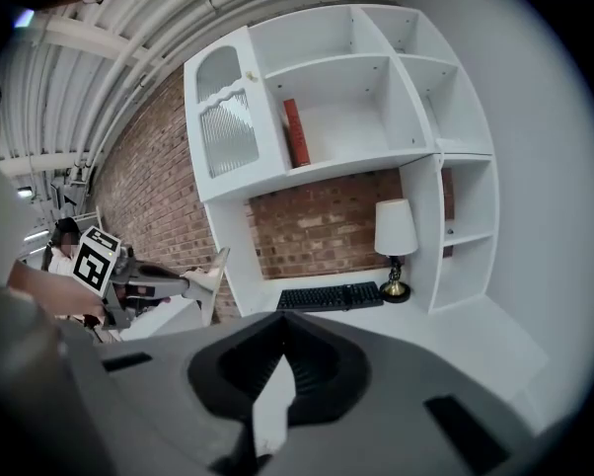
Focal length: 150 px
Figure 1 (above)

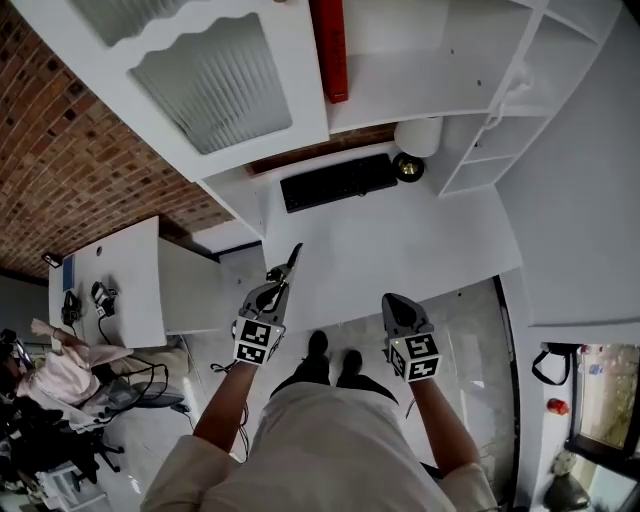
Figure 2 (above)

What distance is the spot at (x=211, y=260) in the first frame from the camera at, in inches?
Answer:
34.7 inches.
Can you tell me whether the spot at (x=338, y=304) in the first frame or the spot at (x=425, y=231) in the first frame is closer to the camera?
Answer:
The spot at (x=425, y=231) in the first frame.
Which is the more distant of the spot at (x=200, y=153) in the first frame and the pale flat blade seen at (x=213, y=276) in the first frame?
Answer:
The spot at (x=200, y=153) in the first frame.
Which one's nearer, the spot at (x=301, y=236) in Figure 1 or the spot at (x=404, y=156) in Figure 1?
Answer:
The spot at (x=404, y=156) in Figure 1.
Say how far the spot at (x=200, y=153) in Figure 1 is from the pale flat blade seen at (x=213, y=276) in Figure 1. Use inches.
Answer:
15.5 inches.
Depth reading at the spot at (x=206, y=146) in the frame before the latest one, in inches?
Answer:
14.9 inches.
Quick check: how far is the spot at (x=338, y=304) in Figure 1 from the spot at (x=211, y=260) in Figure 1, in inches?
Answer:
31.7 inches.
